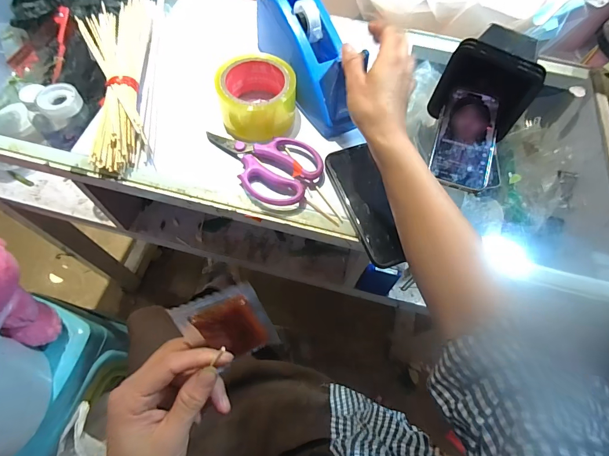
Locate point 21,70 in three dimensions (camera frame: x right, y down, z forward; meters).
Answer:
(-0.507, -0.282, 0.614)

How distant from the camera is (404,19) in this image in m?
0.701

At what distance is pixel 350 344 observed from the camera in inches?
40.98

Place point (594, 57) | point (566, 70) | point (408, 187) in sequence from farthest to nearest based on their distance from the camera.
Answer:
point (594, 57), point (566, 70), point (408, 187)

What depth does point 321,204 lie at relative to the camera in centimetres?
41.1

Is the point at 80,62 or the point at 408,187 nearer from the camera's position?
the point at 408,187

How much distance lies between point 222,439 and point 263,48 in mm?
555

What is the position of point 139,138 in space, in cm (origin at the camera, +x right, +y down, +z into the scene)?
(-20.7, -11.3, 43.0)

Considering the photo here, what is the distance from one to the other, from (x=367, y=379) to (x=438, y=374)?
2.644 ft

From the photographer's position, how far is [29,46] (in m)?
0.614

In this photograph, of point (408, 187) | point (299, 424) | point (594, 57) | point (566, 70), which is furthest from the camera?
point (594, 57)

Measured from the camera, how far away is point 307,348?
1.040m

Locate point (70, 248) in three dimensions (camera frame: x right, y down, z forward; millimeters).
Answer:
(-562, 50, 823)

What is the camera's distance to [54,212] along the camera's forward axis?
0.591 meters

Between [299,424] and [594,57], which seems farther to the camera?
[594,57]

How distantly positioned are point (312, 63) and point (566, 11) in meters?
1.093

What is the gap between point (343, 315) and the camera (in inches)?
41.85

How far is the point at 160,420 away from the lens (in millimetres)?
241

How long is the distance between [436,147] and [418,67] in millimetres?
190

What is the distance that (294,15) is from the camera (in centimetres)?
43.4

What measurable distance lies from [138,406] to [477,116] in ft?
1.595

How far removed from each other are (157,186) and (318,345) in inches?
30.81
